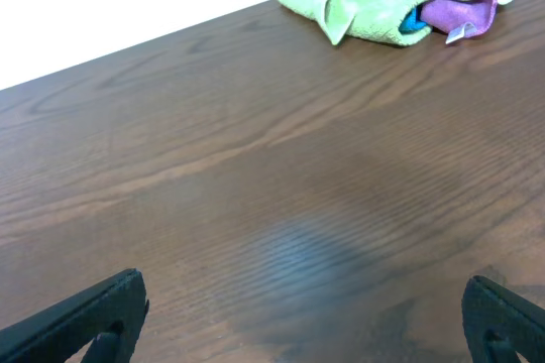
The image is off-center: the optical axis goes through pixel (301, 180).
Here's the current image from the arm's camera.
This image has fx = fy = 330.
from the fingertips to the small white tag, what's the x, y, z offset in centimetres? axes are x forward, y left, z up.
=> [26.2, -17.9, 19.9]
